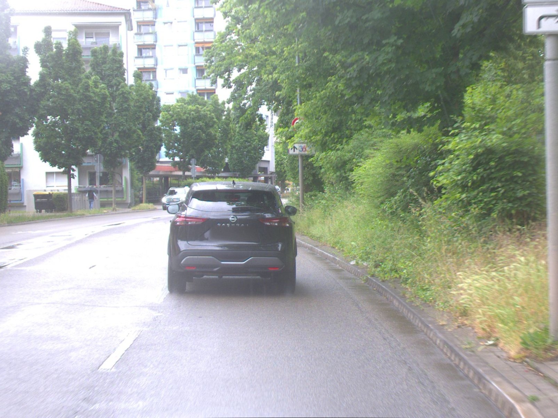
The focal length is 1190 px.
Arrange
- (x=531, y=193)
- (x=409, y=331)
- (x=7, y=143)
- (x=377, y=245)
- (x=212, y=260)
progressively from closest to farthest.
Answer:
(x=409, y=331) → (x=531, y=193) → (x=212, y=260) → (x=377, y=245) → (x=7, y=143)

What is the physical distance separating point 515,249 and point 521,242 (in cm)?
14

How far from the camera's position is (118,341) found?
38.1ft

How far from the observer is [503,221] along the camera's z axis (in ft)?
46.9

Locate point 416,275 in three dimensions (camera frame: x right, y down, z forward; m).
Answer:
(1.98, 0.95, 17.11)

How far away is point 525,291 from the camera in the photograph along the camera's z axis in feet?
36.7

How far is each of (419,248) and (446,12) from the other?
3.82 metres

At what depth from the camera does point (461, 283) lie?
13655 mm

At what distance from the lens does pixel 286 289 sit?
15958mm

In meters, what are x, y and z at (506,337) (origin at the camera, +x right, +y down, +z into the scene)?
(2.03, 1.14, 10.62)

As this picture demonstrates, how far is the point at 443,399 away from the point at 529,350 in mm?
1390

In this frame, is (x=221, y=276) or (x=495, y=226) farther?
(x=221, y=276)

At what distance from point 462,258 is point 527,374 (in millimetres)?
5490

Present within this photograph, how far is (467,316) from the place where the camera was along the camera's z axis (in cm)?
1257

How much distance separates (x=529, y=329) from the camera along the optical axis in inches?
390

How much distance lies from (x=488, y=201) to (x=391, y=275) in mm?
4049

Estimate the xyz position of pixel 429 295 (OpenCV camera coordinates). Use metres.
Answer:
(1.87, 1.06, 14.82)

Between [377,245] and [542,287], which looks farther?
[377,245]

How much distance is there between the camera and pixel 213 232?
1593 cm

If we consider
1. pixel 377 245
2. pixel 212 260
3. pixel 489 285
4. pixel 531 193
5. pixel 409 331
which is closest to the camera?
pixel 489 285

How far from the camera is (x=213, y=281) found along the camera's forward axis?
1603 cm

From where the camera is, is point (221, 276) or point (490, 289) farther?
point (221, 276)

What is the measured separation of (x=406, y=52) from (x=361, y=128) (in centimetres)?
1697
